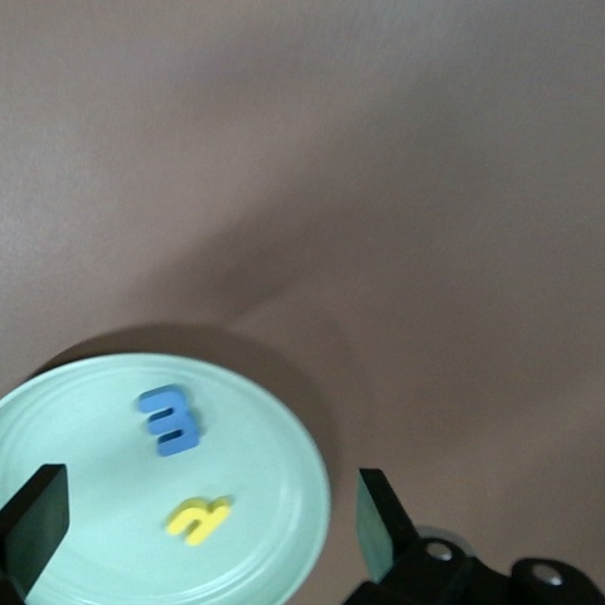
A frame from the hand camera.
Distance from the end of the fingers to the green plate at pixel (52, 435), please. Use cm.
13.5
